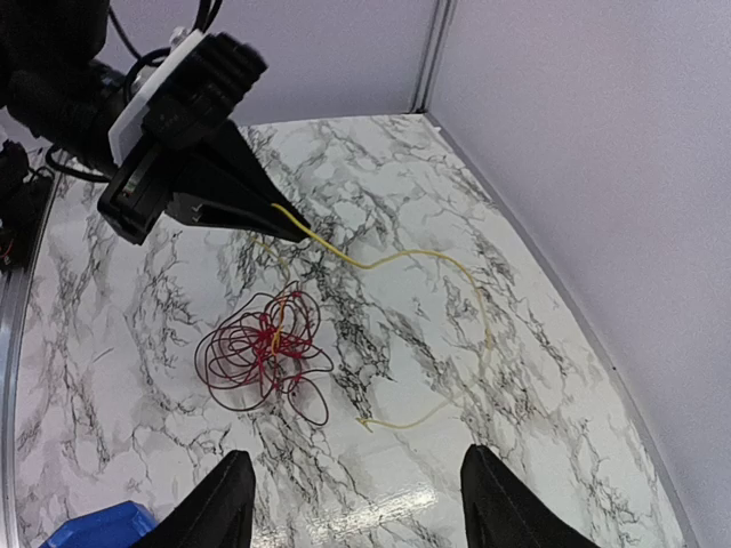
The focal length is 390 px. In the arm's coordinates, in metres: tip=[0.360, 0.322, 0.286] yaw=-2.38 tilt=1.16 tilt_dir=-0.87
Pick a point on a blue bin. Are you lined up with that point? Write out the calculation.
Blue bin: at (118, 525)
Going straight down, the gripper lands at: (314, 526)
Error right in the image ≈ -0.153 m
Error up in the image ≈ -0.026 m
Image right, in the arm's axes = (cos(yaw), sin(yaw)) = (cos(-2.38), sin(-2.38)) = (-0.724, -0.690)
Image up, in the arm's axes = (-sin(yaw), cos(yaw)) = (0.690, -0.724)
Move = error right × image right + error up × image up = -0.153 × (-0.724, -0.690) + (-0.026) × (0.690, -0.724) = (0.093, 0.124) m
Goal = tip + move = (0.360, 0.322) + (0.093, 0.124) = (0.453, 0.446) m
Length of the move = √(0.093² + 0.124²) = 0.155 m
Lined up (within 0.02 m)? 0.155 ≥ 0.02, so no
